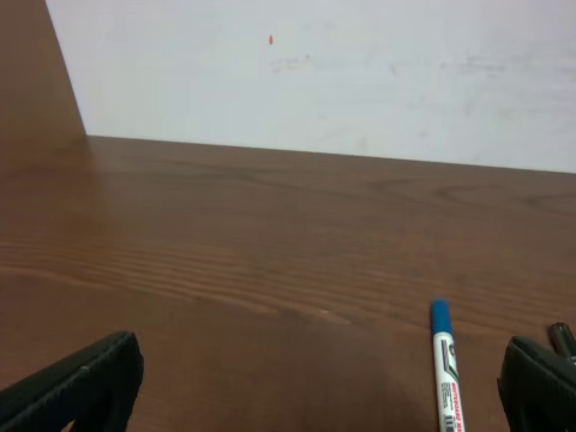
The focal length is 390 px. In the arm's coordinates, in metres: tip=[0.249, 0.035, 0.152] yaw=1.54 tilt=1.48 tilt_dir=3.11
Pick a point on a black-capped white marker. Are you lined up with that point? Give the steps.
Black-capped white marker: at (567, 346)
Where the gripper would land, going straight down: below the picture
Gap right in the picture ≈ 0.189 m
Gap up in the picture ≈ 0.136 m
Picture right, in the arm's axes = (cos(yaw), sin(yaw)) = (cos(1.54), sin(1.54)) = (0.031, 1.000)
Picture up, in the arm's axes = (-sin(yaw), cos(yaw)) = (-1.000, 0.031)
Move = gap right · picture right + gap up · picture up = 0.189 · (0.031, 1.000) + 0.136 · (-1.000, 0.031) = (-0.130, 0.193) m
New position = tip + move = (0.249, 0.035) + (-0.130, 0.193) = (0.119, 0.228) m
Distance to move = √((-0.130)² + 0.193²) = 0.233 m
Lined up (within 0.02 m)? 0.233 ≥ 0.02, so no
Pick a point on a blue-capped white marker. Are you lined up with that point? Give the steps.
Blue-capped white marker: at (445, 367)
Where the gripper would land, going straight down: below the picture
Gap right in the picture ≈ 0.090 m
Gap up in the picture ≈ 0.112 m
Picture right, in the arm's axes = (cos(yaw), sin(yaw)) = (cos(1.54), sin(1.54)) = (0.031, 1.000)
Picture up, in the arm's axes = (-sin(yaw), cos(yaw)) = (-1.000, 0.031)
Move = gap right · picture right + gap up · picture up = 0.090 · (0.031, 1.000) + 0.112 · (-1.000, 0.031) = (-0.109, 0.093) m
New position = tip + move = (0.249, 0.035) + (-0.109, 0.093) = (0.140, 0.128) m
Distance to move = √((-0.109)² + 0.093²) = 0.143 m
Lined up (within 0.02 m)? 0.143 ≥ 0.02, so no
